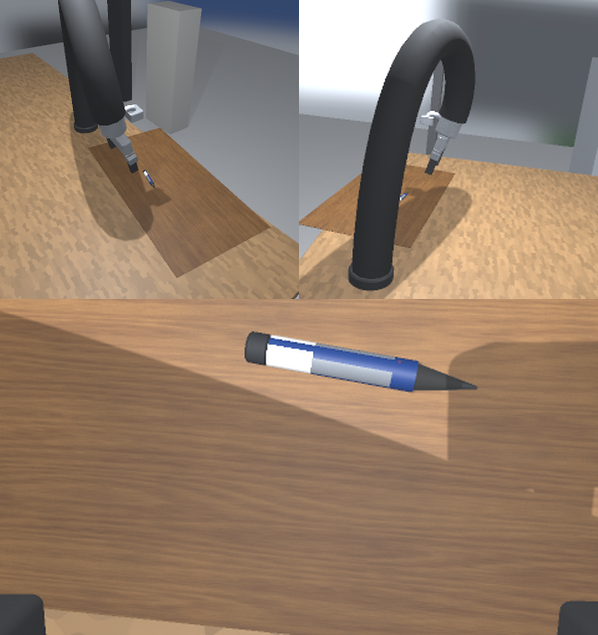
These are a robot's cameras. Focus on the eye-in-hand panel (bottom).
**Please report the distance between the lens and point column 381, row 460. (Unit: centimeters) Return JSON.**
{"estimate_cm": 23.0}

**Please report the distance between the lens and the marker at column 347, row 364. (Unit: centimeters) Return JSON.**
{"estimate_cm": 22.2}

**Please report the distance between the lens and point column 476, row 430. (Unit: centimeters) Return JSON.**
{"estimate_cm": 22.8}

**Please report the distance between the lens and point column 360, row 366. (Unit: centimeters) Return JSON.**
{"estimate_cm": 22.2}

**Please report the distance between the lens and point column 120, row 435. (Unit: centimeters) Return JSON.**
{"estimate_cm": 24.0}

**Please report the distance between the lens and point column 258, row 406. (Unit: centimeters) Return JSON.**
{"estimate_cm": 23.6}

